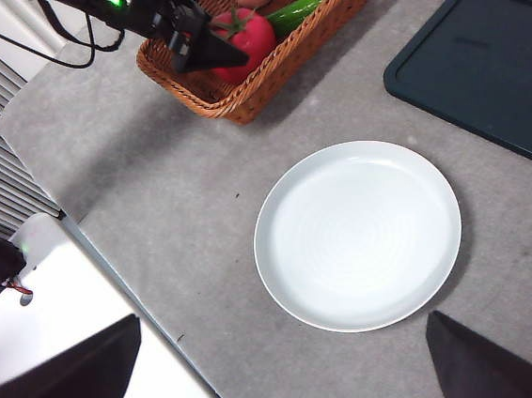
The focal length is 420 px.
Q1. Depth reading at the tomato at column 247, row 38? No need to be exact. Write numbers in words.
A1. four hundred sixty-one millimetres

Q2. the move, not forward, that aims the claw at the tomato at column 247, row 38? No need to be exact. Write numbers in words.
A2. thirty-nine millimetres left, then ninety-four millimetres up

